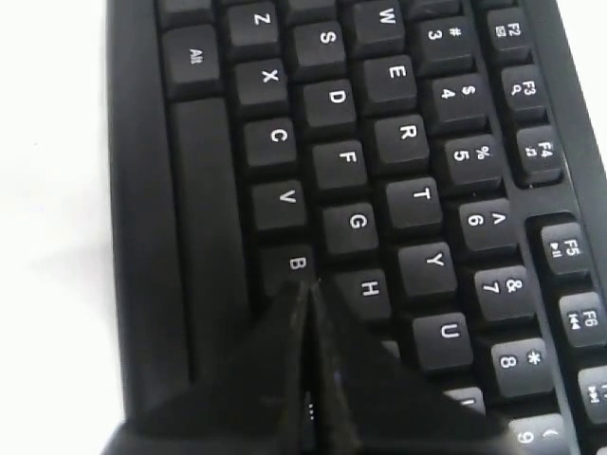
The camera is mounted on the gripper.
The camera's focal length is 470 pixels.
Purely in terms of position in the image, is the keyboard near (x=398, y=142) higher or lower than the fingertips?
In the image, the keyboard near (x=398, y=142) appears higher than the fingertips.

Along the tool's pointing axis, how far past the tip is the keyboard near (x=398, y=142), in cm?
Around 3.3 cm to go.

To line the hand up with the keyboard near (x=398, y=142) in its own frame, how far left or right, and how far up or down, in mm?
It's 27 mm right and 44 mm up.

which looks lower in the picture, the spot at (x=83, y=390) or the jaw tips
In the picture, the spot at (x=83, y=390) appears lower than the jaw tips.

